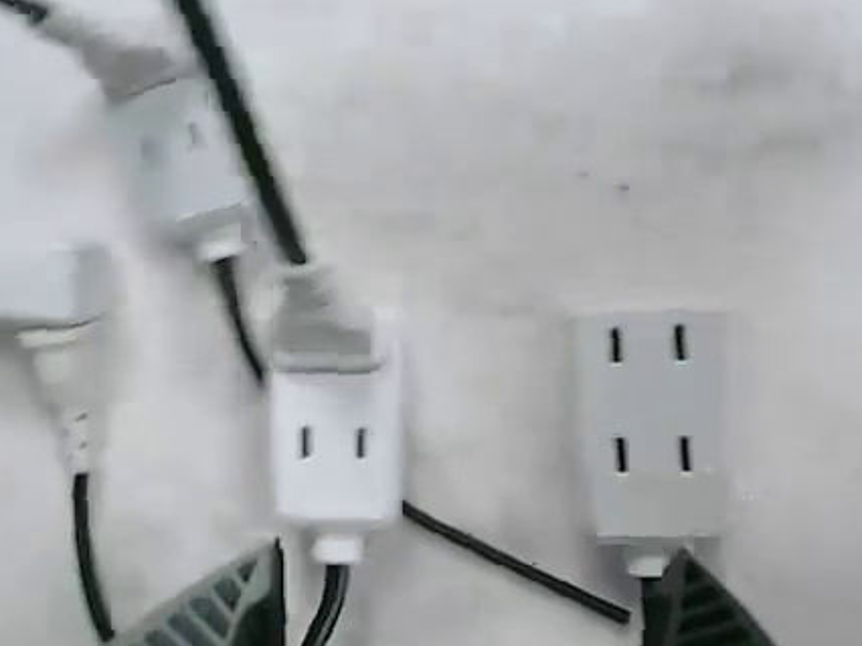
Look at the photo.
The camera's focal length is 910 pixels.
Is the white connector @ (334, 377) too wide to fit in a gripper that opens to 1 cm? Reply YES or NO.
Answer: YES.
I need the white connector at the white adapter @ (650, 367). Do I move it left or right in the picture?
Answer: Right.
Can you tell me if the white adapter is too wide for a gripper that opens to 1.4 cm? Reply YES or NO.
Answer: YES.
